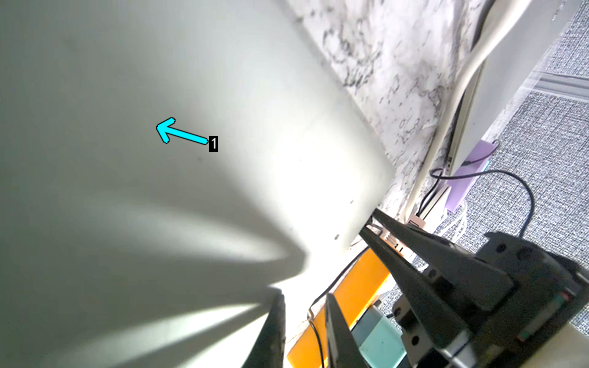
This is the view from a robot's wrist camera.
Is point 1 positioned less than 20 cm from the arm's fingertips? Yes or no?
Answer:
yes
